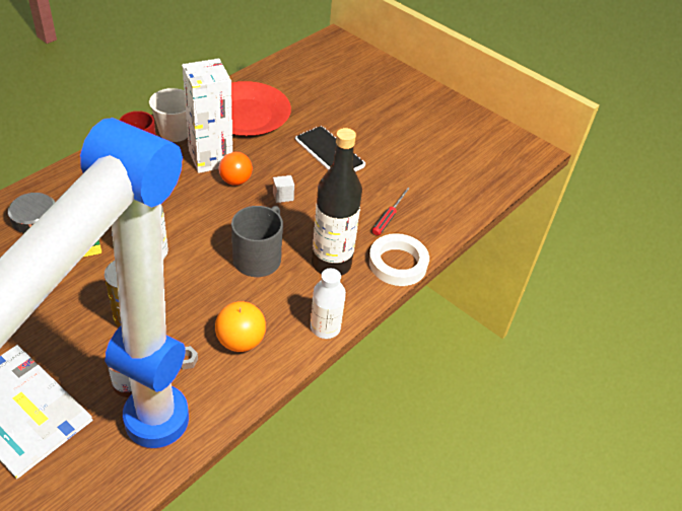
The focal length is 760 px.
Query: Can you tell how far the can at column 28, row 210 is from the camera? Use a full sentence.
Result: The can at column 28, row 210 sits 1.40 m from the camera.
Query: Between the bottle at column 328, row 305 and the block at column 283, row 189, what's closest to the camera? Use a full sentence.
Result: For the bottle at column 328, row 305 versus the block at column 283, row 189, closer to the camera is the bottle.
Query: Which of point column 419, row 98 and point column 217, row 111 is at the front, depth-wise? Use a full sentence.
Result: Of point column 419, row 98 and point column 217, row 111, the shallower in depth is point column 217, row 111.
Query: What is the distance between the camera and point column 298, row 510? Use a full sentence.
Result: The camera sees point column 298, row 510 at a depth of 1.79 m.
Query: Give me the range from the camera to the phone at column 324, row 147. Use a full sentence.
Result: The phone at column 324, row 147 sits 1.64 m from the camera.
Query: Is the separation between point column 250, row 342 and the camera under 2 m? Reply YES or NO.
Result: YES.
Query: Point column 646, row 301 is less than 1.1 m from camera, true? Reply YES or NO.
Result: NO.
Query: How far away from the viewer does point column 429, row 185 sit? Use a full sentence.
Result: Relative to the camera, point column 429, row 185 sits at a depth of 1.60 m.
